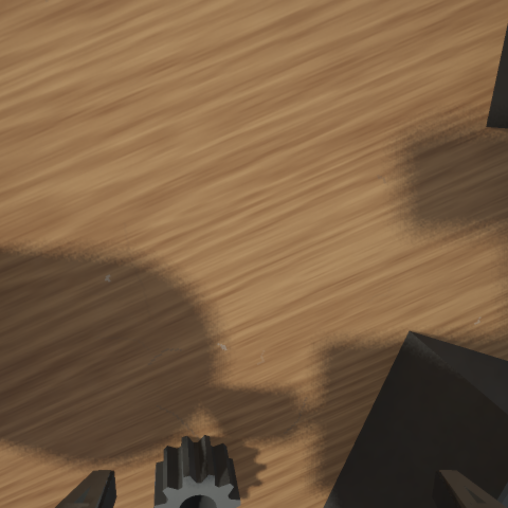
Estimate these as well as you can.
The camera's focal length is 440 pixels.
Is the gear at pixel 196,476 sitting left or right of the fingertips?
That's left.

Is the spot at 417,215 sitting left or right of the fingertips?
That's right.

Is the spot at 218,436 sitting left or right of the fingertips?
That's left.

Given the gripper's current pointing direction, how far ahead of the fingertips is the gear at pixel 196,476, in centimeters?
It's 3 cm.

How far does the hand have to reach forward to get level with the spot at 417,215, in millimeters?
Roughly 58 mm.

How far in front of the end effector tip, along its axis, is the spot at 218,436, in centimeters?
Looks like 5 cm.

